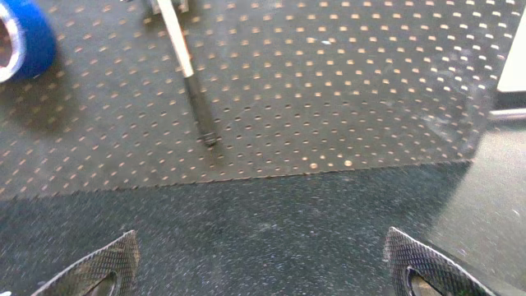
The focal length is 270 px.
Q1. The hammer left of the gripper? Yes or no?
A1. Yes

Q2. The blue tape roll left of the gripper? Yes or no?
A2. Yes

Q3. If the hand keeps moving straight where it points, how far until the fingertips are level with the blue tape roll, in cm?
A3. 19.1 cm

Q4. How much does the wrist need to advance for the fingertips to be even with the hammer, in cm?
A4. 24.1 cm

